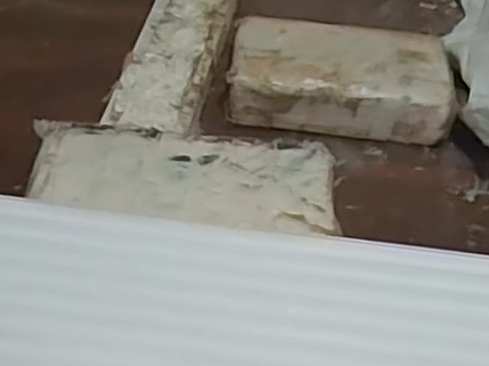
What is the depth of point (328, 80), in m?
0.682
